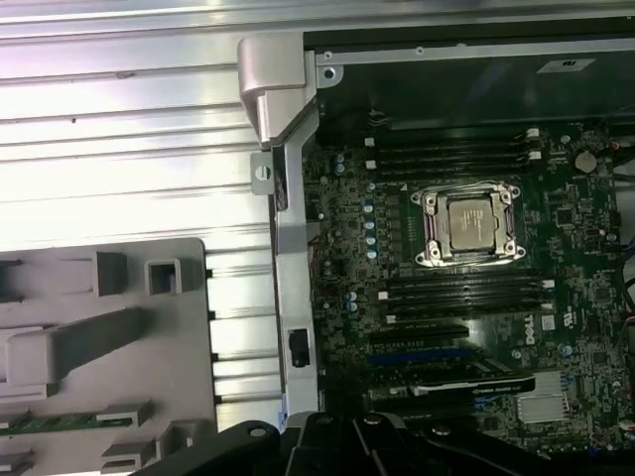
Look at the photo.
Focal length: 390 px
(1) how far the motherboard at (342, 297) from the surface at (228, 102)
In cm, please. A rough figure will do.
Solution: 21 cm.
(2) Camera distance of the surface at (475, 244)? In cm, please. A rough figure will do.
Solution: 35 cm.
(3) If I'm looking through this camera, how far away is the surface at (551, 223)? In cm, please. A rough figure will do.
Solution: 36 cm.
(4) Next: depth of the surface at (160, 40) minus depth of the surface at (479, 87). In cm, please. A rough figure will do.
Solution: 10 cm.
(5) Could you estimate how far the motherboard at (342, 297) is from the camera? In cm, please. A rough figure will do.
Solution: 35 cm.
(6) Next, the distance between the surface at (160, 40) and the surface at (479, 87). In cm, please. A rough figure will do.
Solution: 30 cm.
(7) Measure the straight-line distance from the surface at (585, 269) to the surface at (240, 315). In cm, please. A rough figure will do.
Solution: 32 cm.
